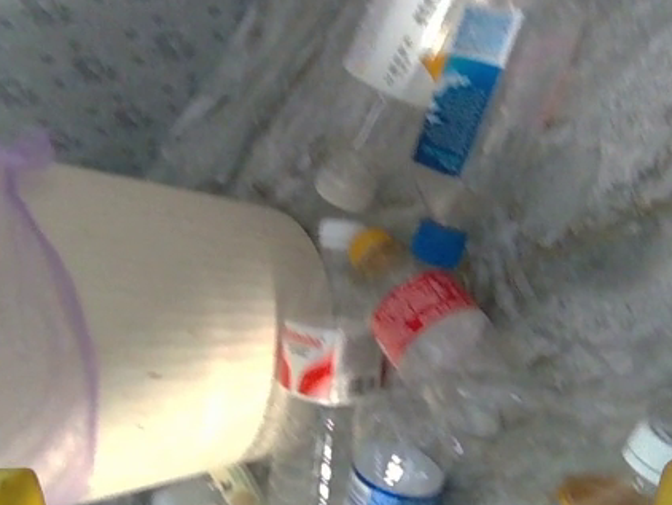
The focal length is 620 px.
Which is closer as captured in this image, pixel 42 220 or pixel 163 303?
pixel 42 220

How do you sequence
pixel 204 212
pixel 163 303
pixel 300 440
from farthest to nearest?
pixel 204 212, pixel 300 440, pixel 163 303

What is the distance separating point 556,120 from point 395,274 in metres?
0.130

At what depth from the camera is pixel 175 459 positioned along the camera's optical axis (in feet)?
1.381

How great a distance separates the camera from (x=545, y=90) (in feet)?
1.164

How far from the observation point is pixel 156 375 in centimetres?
37.7

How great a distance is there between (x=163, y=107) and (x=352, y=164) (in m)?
0.395

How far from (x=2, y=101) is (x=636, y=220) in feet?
2.058

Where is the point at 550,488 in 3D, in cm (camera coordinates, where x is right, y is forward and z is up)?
(11.8, 33.7, -13.0)

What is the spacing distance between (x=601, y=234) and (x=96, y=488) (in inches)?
13.12

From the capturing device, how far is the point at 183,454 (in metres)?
0.421

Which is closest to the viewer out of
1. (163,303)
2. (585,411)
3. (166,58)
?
(585,411)

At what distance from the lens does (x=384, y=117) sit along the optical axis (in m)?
0.457

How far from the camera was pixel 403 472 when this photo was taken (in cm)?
36.3

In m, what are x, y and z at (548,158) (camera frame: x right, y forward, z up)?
(0.121, 0.352, 0.053)

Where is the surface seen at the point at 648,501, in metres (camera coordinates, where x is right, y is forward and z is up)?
(0.140, 0.273, -0.111)

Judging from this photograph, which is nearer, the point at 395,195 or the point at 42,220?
the point at 42,220

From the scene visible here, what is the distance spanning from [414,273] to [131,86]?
465 millimetres

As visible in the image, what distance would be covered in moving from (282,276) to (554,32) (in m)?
0.246

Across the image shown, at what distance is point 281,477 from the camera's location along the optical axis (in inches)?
17.00

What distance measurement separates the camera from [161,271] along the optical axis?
395 millimetres

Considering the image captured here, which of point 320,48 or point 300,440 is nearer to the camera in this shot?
point 300,440

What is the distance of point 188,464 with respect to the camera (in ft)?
1.432
